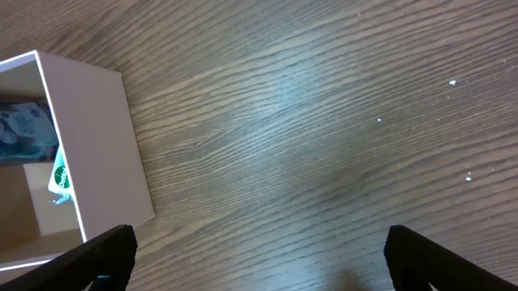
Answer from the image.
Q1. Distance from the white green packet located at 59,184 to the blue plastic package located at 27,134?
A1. approx. 2.7 inches

